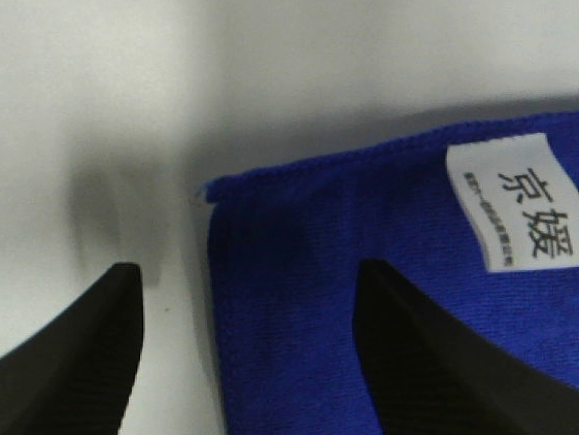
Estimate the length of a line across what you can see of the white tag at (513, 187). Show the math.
Physical span ~ 3.5 cm
Endpoints: (506, 138), (526, 270)
Span in pixels = sqrt((526 - 506)**2 + (270 - 138)**2) = 134 px
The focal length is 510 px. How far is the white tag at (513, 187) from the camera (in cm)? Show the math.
Distance = focal length * physical span / span in pixels = 510 * 3.5 / 134 = 13.3 cm
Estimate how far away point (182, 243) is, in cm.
14.0
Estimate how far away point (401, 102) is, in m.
0.134
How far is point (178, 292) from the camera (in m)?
0.144
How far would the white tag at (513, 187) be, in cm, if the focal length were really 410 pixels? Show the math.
Distance = focal length * physical span / span in pixels = 410 * 3.5 / 134 = 10.7 cm
